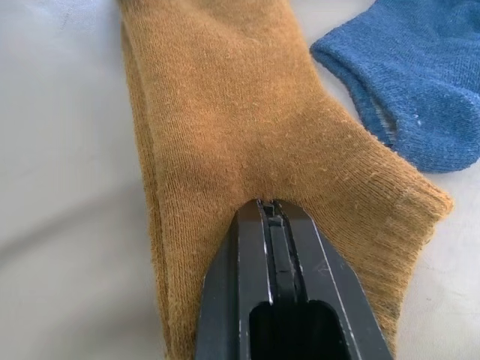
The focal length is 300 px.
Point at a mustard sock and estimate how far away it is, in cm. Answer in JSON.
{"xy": [248, 136], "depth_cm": 10.5}
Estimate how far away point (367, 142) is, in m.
0.094
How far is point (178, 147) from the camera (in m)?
0.094
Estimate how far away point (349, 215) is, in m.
0.089
